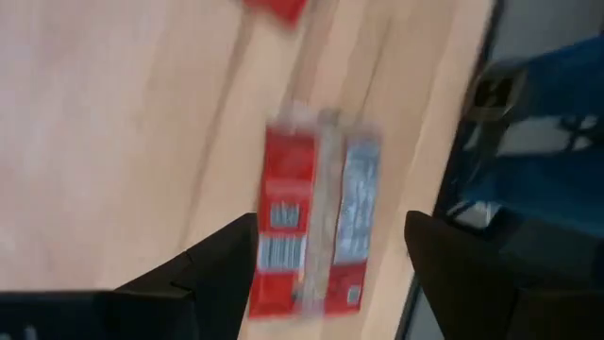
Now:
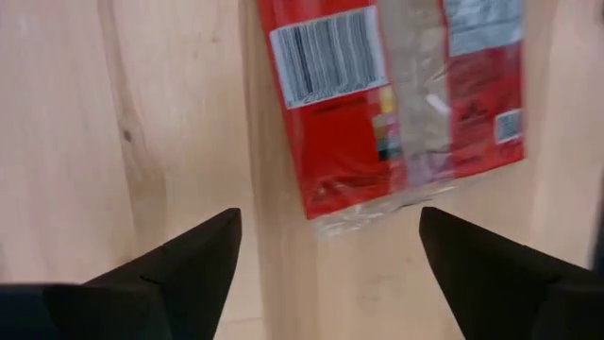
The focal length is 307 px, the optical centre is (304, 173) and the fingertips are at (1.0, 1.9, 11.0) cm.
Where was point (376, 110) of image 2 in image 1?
[296, 278]
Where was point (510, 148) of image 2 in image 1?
[352, 306]
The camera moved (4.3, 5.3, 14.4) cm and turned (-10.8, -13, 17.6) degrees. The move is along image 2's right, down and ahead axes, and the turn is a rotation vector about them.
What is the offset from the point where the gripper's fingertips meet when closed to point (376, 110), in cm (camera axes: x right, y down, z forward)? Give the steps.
In image 1: (296, 278)
Lens distortion: small
With the camera's turn undone = (296, 278) rotated by (10.8, 13, -17.6) degrees = (388, 206)
Disparity in y = 206 - 110 = 96 px
Pixels from centre = 206 - 173 = 33 px
Depth = (focal length * move down - pixels from centre * move ahead) / disparity = (307 * 5.3 - 33 * 14.4) / 96 = (1627.1 - 475.2) / 96 = 1151.9 / 96 = 12.0 cm
Right of the camera = (x - centre x) * depth / focal length = (376 - 304) * 12.0 / 307 = 2.8 cm
Down from the camera = (y - centre y) * depth / focal length = (110 - 173) * 12.0 / 307 = -2.5 cm
Offset = (right, down, depth) - fingertips = (2.8, -2.5, 12.0) - (1.0, 1.9, 11.0) = (1.8, -4.4, 1.0) cm
Would the fingertips close on that exact spot? no
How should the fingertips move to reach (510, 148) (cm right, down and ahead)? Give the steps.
In image 1: (352, 306)
Lens distortion: small
With the camera's turn undone = (352, 306) rotated by (10.8, 13, -17.6) degrees = (452, 218)
Disparity in y = 218 - 148 = 70 px
Pixels from centre = 218 - 173 = 45 px
Depth = (focal length * move down - pixels from centre * move ahead) / disparity = (307 * 5.3 - 45 * 14.4) / 70 = (1627.1 - 648) / 70 = 979.1 / 70 = 14.0 cm
Right of the camera = (x - centre x) * depth / focal length = (510 - 304) * 14.0 / 307 = 9.4 cm
Down from the camera = (y - centre y) * depth / focal length = (148 - 173) * 14.0 / 307 = -1.1 cm
Offset = (right, down, depth) - fingertips = (9.4, -1.1, 14.0) - (1.0, 1.9, 11.0) = (8.4, -3.0, 3.0) cm
Would the fingertips close on that exact spot? no
